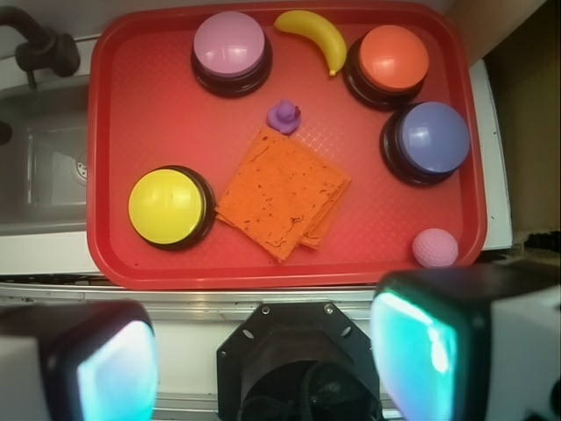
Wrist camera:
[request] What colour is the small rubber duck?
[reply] The small rubber duck is purple.
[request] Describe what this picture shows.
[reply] A tray next to a sink holds four round buttons, a toy banana, a small rubber duck, a folded cloth and a ball, with a robot gripper at the bottom of the view.
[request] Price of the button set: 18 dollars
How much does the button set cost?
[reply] The button set costs 18 dollars.
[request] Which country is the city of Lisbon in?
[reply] Portugal
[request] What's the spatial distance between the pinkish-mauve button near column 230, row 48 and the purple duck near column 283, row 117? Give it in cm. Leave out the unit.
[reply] 8.4
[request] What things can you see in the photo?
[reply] Tray, round buttons, banana, duck, cloth, ball, sink
